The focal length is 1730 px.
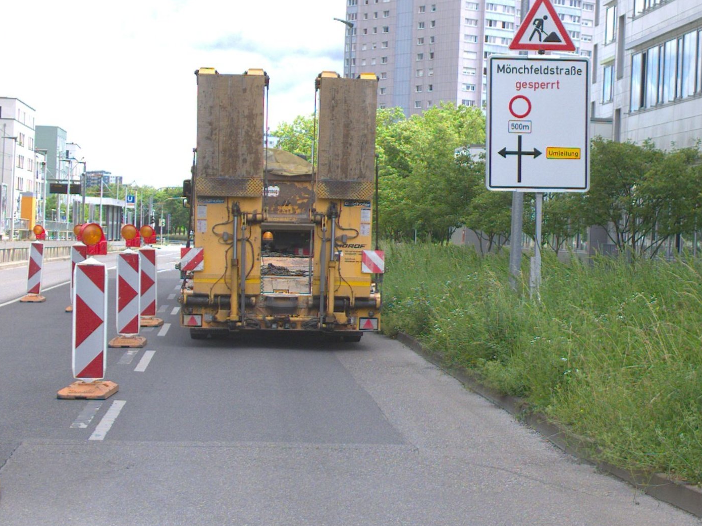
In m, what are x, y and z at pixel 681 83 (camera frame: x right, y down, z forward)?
(10.51, -5.67, 54.91)

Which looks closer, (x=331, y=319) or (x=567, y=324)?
(x=567, y=324)

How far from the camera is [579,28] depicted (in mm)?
20620

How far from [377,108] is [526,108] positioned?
184 centimetres

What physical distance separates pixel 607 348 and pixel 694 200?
55.5 ft

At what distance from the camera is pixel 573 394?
13.6m

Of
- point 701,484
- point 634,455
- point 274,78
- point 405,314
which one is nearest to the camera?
point 701,484

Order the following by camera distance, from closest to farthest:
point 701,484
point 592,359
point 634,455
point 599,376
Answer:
1. point 701,484
2. point 634,455
3. point 599,376
4. point 592,359

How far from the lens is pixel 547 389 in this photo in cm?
1453

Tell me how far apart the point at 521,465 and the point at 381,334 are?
44.6ft

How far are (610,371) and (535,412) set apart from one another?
3.68 ft

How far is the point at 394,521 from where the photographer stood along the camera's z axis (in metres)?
9.17

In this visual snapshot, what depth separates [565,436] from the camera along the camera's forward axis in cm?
1275

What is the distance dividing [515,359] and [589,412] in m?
3.50

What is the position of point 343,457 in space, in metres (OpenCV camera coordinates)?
(-0.05, 1.31, 11.72)

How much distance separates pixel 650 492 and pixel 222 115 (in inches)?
458

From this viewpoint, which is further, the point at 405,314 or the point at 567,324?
the point at 405,314

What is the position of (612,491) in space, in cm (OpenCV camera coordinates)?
(157, 136, 1035)

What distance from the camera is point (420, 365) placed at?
19803 mm

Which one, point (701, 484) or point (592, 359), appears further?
point (592, 359)

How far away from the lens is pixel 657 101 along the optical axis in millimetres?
57290

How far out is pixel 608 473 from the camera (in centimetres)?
1110

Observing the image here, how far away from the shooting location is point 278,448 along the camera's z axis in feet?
39.6
